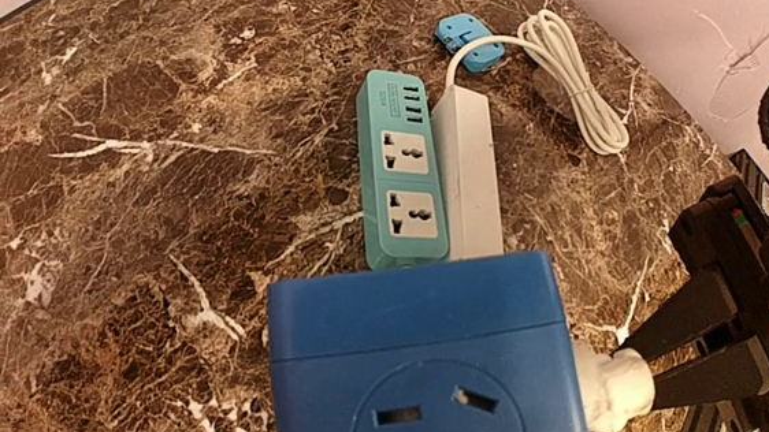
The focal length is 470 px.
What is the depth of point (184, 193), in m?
0.29
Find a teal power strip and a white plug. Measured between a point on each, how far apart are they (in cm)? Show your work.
Teal power strip: at (402, 204), depth ≈ 31.5 cm
White plug: at (460, 115), depth ≈ 34.6 cm
Offset in the image plane ≈ 7.9 cm
Depth offset = 34.6 - 31.5 = 3.1 cm
Straight-line distance = sqrt(offset in the image plane^2 + depth offset^2) = sqrt(7.9^2 + 3.1^2) = 8.5 cm
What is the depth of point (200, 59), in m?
0.34
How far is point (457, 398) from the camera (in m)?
0.08
